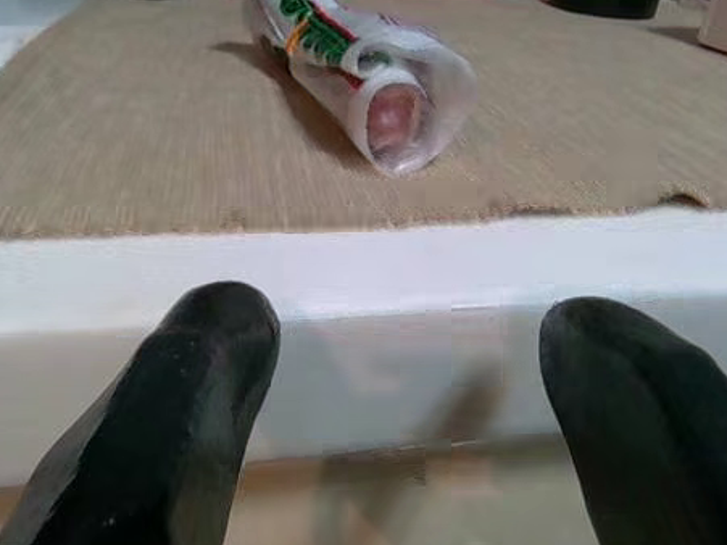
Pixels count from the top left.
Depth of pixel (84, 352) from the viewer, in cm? 11.6
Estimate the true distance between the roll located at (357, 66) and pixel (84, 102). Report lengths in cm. 9.2
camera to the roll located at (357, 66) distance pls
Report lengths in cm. 17.1
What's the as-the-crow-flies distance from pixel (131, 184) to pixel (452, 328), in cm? 8.3
